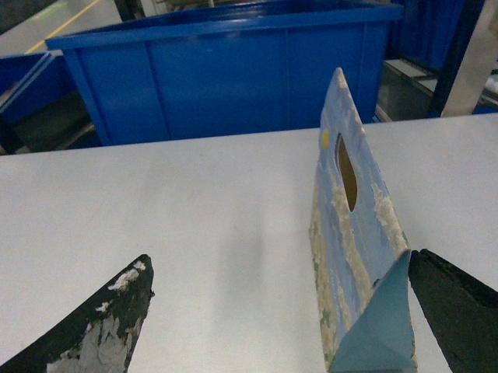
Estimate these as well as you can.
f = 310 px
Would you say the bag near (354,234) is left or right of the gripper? right
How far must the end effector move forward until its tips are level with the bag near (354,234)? roughly 3.9cm
